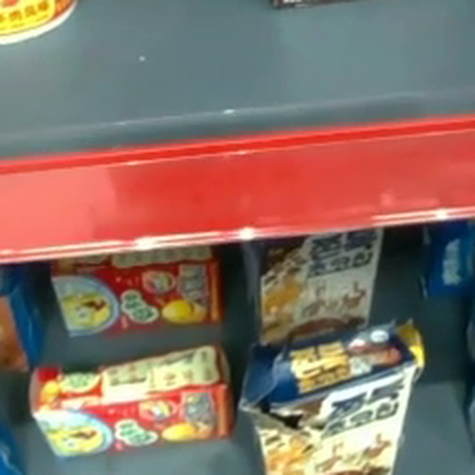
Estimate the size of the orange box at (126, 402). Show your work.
Real size ≈ 15.7 cm
Edge pixels: (34, 415), (229, 389)
Apparent size = √((229 − 34)² + (415 − 389)²) = 197 px
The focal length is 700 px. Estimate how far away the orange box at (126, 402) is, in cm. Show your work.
Depth = focal length × real size / apparent size = 700 × 15.7 / 197 = 55.8 cm
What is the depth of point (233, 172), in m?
0.26
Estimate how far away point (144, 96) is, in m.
0.28
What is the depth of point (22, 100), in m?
0.28
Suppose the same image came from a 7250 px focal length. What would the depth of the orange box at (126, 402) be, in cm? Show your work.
Depth = focal length × real size / apparent size = 7250 × 15.7 / 197 = 577.8 cm
